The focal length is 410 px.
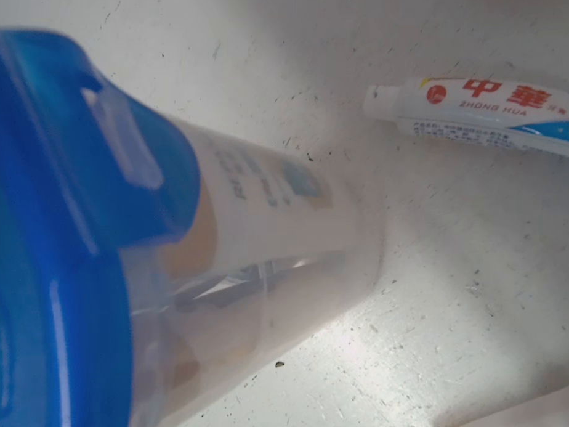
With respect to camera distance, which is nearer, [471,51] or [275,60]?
[471,51]

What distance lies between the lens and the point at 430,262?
167mm

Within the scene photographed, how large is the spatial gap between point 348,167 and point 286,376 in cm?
9.6

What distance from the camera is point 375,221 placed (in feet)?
0.578

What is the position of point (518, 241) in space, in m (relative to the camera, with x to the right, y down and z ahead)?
(0.081, 0.010, 0.155)

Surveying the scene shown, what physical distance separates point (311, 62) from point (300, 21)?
1.9 cm

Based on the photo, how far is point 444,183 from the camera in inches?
6.51

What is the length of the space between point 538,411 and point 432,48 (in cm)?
12.5

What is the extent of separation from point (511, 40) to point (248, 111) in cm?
10.7

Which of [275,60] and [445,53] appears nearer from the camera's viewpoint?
[445,53]

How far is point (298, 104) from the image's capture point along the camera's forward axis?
0.634ft

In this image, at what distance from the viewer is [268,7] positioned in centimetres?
20.1

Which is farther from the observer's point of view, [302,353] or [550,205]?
[302,353]

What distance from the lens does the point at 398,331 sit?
0.172m

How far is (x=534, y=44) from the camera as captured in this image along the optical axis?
15.4 cm

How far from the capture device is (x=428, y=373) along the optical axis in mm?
166

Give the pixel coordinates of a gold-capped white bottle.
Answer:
(256, 193)

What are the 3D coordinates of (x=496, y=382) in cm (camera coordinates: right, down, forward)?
(7.6, 5.8, 15.6)
